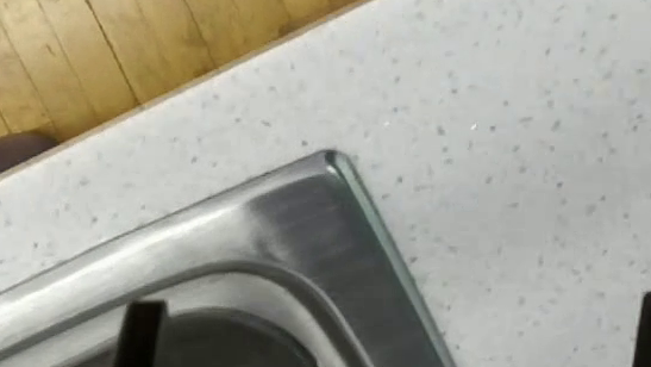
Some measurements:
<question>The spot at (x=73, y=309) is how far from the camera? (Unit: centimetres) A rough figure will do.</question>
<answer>Approx. 32 cm.</answer>
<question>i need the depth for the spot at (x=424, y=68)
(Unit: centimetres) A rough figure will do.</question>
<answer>Approx. 33 cm.</answer>
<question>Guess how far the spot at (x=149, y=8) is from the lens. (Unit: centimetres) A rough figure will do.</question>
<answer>Approx. 119 cm.</answer>
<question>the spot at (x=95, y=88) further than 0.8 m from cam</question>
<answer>Yes.</answer>
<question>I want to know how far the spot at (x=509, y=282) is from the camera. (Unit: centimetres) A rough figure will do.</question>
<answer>Approx. 36 cm.</answer>
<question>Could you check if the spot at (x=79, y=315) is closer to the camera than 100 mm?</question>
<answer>No.</answer>
